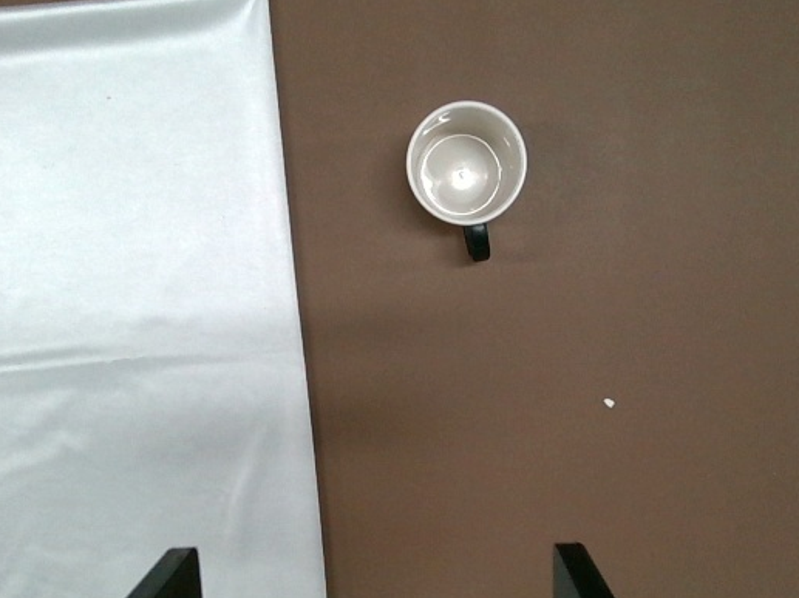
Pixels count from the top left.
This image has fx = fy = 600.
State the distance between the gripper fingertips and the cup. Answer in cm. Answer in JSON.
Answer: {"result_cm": 44.6}
